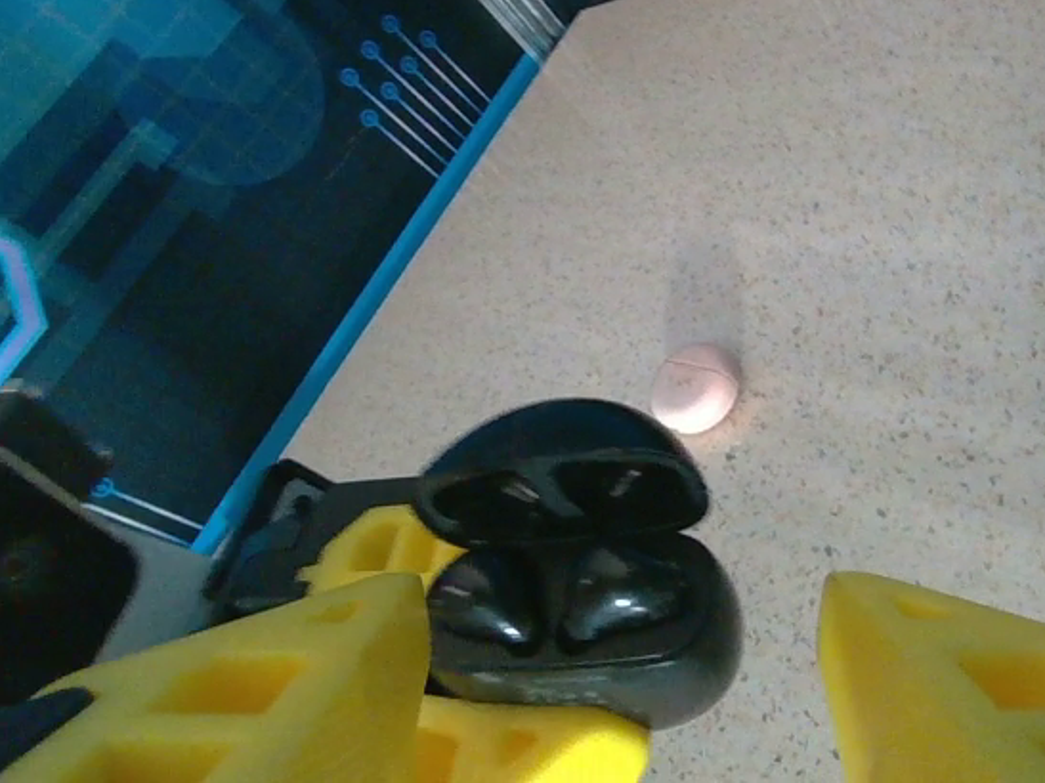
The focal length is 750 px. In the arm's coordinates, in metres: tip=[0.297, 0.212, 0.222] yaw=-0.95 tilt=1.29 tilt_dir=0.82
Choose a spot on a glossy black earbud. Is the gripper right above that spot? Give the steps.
Glossy black earbud: at (486, 596)
Spot straight below the gripper: (662, 634)
Offset right in the picture ~ -0.021 m
Offset up in the picture ~ 0.007 m
Picture right, in the arm's axes = (cos(yaw), sin(yaw)) = (cos(-0.95), sin(-0.95)) = (0.582, -0.813)
Picture up, in the arm's axes = (-sin(yaw), cos(yaw)) = (0.813, 0.582)
Move = offset right * picture right + offset up * picture up = -0.021 * (0.582, -0.813) + 0.007 * (0.813, 0.582) = (-0.007, 0.021) m
Goal = tip + move = (0.297, 0.212) + (-0.007, 0.021) = (0.290, 0.233) m
Distance to move = sqrt((-0.007)**2 + 0.021**2) = 0.022 m
Lined up (within 0.02 m)? 0.022 >= 0.02, so no
